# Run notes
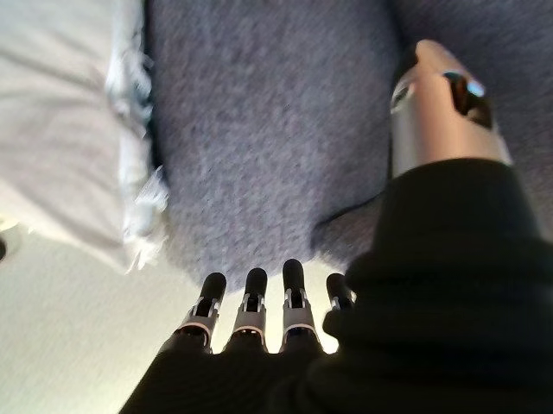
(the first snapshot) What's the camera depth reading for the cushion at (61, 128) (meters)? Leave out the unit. 0.237
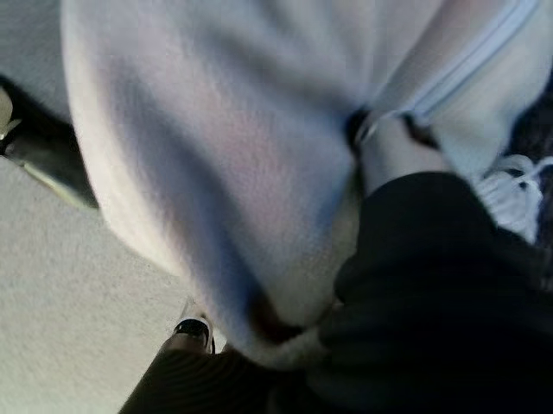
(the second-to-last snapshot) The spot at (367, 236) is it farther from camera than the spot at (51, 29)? yes
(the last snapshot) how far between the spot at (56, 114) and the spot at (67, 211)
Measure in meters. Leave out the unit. 0.106
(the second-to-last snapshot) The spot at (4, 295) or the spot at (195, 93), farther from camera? spot at (4, 295)
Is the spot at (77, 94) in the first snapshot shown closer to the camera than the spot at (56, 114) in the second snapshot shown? yes
